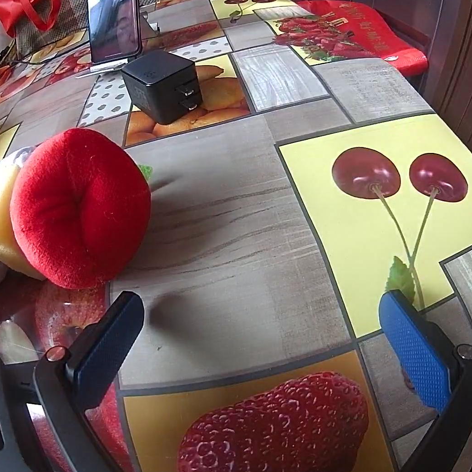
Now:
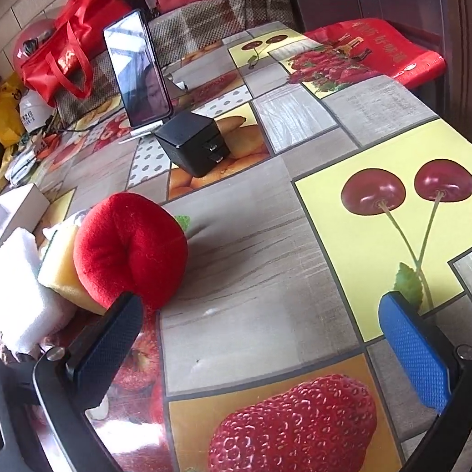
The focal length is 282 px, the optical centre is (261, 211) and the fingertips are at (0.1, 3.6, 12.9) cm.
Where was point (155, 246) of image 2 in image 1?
[116, 200]
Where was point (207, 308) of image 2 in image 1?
[171, 284]
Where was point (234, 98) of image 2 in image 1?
[211, 48]
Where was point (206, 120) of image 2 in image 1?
[185, 62]
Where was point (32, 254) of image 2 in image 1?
out of view
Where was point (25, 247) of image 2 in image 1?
out of view
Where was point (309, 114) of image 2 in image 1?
[298, 78]
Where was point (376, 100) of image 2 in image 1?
[371, 80]
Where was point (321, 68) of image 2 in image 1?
[311, 36]
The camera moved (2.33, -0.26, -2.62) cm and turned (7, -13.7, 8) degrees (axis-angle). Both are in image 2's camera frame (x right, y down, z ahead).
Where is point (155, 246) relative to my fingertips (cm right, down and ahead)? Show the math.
In image 1: (116, 200)
Lens distortion: too large to triangulate
Depth by eye: about 13.8 cm
Right of the camera: about -5.5 cm
Down from the camera: about 1.8 cm
From the fingertips = (right, down, depth) - fingertips = (-5.5, 1.8, 13.8) - (0.1, 3.6, 12.9) = (-5.6, -1.8, 0.9) cm
Between the fingers? no
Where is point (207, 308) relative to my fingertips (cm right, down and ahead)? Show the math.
In image 1: (171, 284)
Lens distortion: small
Corrected for the turn = (171, 284) rotated by (-7, 13.7, -8) degrees = (252, 326)
Shift in x = 252 - 207 = 45 px
Pixels from centre = 252 - 261 = -9 px
Depth = (focal length * move right - pixels from centre * move ahead) / shift = (282 * 2.33 - (-9) * (-2.62)) / 45 = (657.06 - 23.58) / 45 = 633.48 / 45 = 14.1 cm
Right of the camera: about -2.9 cm
Down from the camera: about 5.1 cm
From the fingertips = (right, down, depth) - fingertips = (-2.9, 5.1, 14.1) - (0.1, 3.6, 12.9) = (-3.0, 1.5, 1.2) cm
Between the fingers? maybe
